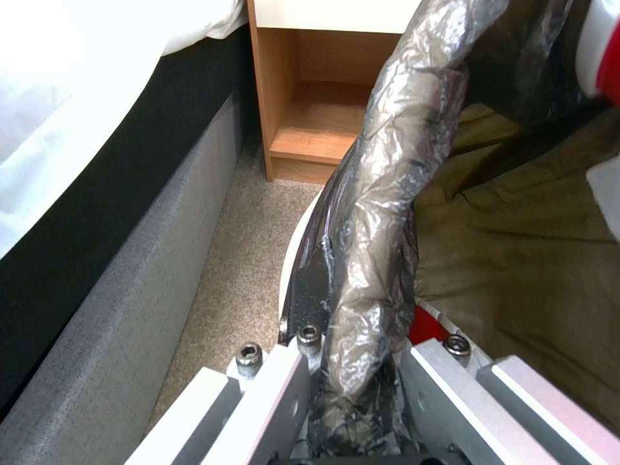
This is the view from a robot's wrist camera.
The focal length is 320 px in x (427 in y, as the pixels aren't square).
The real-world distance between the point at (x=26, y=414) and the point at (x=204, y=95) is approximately 399 mm.
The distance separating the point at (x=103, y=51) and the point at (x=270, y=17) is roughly 434 mm.
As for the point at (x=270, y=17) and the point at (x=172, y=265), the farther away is the point at (x=270, y=17).
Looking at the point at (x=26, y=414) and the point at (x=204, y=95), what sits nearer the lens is the point at (x=26, y=414).
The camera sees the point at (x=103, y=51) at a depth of 210 mm.
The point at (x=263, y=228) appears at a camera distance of 636 mm.
